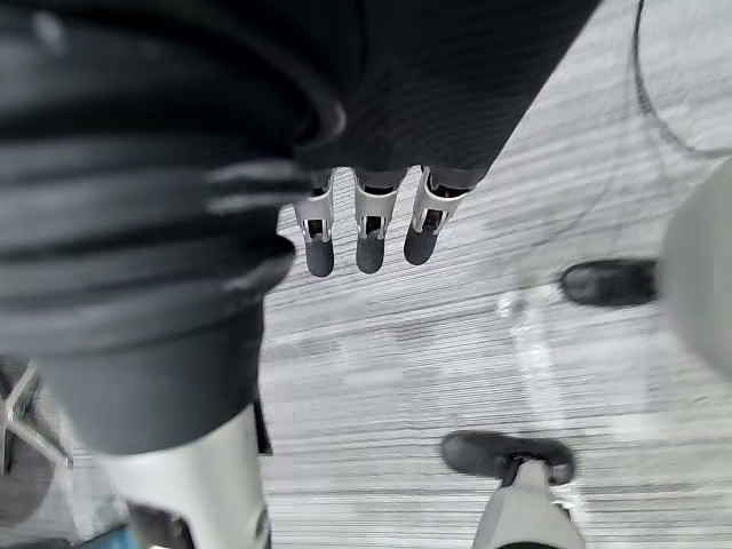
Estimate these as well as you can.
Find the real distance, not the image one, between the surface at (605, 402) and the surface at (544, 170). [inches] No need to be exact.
The Euclidean distance from the surface at (605, 402) to the surface at (544, 170) measures 13 inches.

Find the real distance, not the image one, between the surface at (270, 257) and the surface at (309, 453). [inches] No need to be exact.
The Euclidean distance from the surface at (270, 257) to the surface at (309, 453) measures 27 inches.

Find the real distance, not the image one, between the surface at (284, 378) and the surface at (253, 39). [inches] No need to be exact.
The Euclidean distance from the surface at (284, 378) to the surface at (253, 39) measures 27 inches.

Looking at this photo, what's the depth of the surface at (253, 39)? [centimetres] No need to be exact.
The distance from the camera to the surface at (253, 39) is 4 centimetres.

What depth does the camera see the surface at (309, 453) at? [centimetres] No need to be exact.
The estimated depth of the surface at (309, 453) from the camera is 67 centimetres.

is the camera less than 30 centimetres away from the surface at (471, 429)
nope

